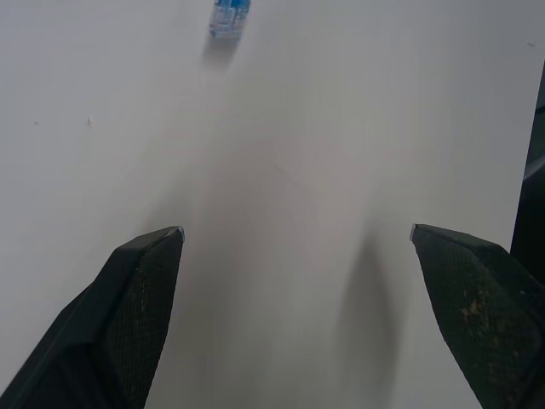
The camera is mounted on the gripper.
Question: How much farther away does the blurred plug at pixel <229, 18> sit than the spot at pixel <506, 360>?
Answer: 87 millimeters

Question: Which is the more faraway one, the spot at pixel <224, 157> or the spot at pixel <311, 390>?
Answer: the spot at pixel <224, 157>

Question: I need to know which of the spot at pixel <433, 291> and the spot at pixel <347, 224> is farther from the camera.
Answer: the spot at pixel <347, 224>

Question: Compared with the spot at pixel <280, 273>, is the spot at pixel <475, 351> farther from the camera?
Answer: nope

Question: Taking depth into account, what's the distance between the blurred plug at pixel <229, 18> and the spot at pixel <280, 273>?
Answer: 114 millimeters

